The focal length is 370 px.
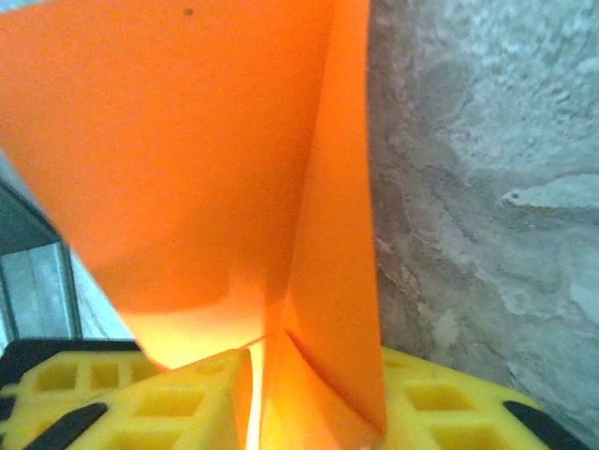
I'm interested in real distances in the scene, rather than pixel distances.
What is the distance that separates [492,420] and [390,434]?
0.016 meters

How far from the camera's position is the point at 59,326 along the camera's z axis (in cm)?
26.6

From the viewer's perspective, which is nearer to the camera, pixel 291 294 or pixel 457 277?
pixel 457 277

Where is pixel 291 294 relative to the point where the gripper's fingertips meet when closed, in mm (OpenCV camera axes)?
(-4, -16, 8)

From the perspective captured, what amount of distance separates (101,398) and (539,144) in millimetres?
91

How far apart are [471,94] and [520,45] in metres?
0.011

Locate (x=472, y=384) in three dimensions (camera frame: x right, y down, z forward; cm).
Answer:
(3.2, 3.0, 6.8)

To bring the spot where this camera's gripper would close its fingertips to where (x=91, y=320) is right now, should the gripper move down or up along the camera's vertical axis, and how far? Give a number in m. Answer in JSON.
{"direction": "down", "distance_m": 0.031}

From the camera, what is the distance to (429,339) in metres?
0.087

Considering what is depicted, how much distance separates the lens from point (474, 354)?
80 mm

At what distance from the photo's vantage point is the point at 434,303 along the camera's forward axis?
8.4 centimetres

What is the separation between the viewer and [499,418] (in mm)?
58

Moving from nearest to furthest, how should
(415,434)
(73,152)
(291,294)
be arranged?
1. (415,434)
2. (73,152)
3. (291,294)

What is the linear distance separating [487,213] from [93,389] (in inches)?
4.68

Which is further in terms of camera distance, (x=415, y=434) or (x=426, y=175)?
(x=426, y=175)

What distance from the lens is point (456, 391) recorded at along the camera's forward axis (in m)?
0.069

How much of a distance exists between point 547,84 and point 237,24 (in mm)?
57

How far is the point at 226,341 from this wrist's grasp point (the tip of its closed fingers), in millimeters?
27

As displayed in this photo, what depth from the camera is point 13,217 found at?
0.888ft

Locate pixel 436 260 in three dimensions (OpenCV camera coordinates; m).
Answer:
(0.030, 0.008, 0.081)

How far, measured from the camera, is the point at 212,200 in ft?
0.284

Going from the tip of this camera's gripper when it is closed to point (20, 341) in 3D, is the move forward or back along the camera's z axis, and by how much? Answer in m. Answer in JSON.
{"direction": "forward", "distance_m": 0.019}

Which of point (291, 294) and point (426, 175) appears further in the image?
point (291, 294)

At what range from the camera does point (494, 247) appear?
72 mm

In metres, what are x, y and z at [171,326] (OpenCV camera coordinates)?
(-0.035, 0.028, 0.100)

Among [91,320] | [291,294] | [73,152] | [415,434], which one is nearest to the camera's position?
[415,434]

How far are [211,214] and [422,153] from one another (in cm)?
5.0
